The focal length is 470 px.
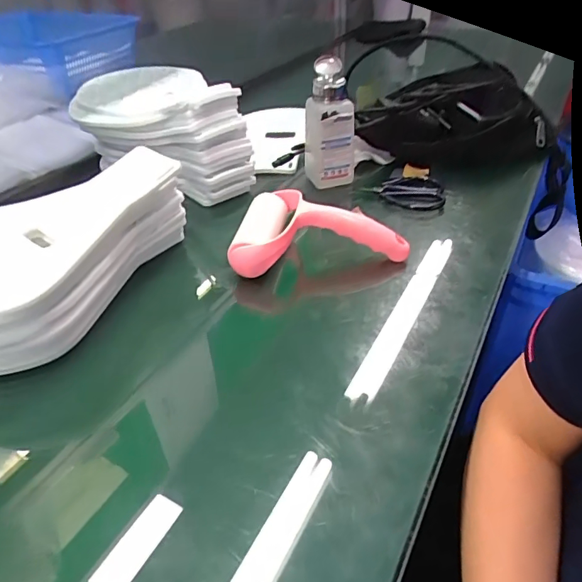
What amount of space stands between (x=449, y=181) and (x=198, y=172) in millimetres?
318

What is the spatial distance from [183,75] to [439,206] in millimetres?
417

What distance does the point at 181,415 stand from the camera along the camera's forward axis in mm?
1117

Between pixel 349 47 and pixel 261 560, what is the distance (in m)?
1.307

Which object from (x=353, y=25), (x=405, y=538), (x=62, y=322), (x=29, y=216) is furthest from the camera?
(x=353, y=25)

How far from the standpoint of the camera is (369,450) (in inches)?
12.81

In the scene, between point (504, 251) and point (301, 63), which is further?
point (301, 63)

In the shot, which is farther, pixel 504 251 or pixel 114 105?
pixel 114 105

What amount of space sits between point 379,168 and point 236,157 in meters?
0.214

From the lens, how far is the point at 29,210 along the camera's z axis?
46.7 cm

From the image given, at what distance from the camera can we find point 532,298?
568 millimetres

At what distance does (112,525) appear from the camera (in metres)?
1.043

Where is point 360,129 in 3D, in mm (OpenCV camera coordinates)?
(94, -218, 638)

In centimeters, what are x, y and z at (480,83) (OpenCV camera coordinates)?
(25.8, -28.2, 64.2)

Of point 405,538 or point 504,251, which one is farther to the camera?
point 504,251

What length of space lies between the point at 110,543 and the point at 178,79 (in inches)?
38.01

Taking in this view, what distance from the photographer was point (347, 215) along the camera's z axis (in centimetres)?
47.6

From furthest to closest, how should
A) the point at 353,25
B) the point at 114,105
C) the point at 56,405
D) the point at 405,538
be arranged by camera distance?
the point at 353,25
the point at 114,105
the point at 56,405
the point at 405,538

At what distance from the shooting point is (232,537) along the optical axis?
124.4cm

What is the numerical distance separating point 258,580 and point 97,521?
1.203 ft

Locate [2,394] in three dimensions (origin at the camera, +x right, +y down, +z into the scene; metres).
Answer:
(-0.243, 0.087, 0.398)

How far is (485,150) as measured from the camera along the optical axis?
0.633 metres

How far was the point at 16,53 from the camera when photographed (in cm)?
88.7
